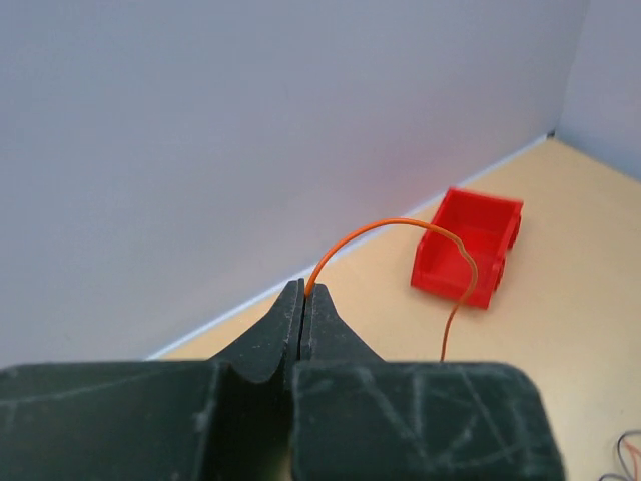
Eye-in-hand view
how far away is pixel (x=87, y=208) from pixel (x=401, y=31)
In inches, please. It comes to 18.0 inches.
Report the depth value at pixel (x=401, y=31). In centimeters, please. Approximately 51.4 centimeters.
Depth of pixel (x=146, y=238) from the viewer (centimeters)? Close to 53.4 centimeters.
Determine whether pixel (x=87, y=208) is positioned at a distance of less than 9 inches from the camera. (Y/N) N
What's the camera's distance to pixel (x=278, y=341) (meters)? Approximately 0.088 meters.
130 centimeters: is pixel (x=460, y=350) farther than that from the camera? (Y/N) N
